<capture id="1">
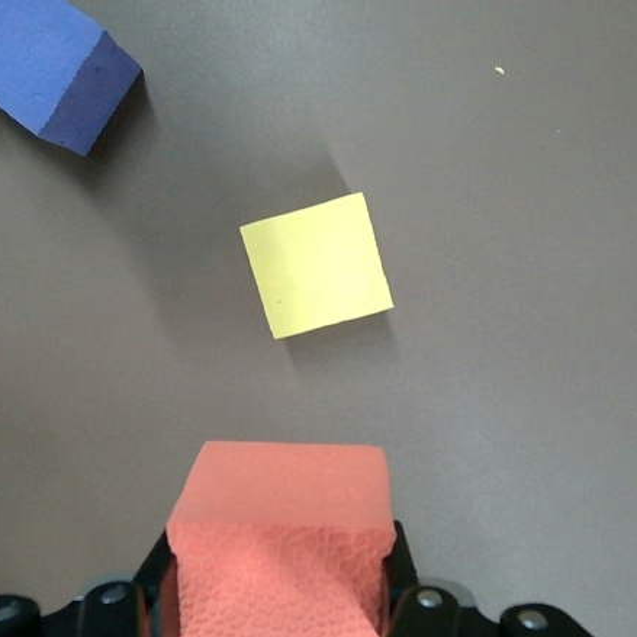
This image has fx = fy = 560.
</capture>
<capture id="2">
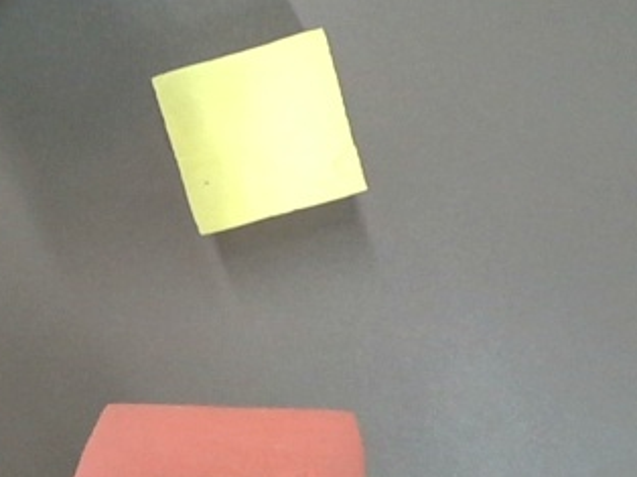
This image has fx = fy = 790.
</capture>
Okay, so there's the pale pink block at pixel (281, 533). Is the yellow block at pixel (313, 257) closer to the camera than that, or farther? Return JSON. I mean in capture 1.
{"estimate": "farther"}
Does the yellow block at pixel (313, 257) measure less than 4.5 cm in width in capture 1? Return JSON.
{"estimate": false}
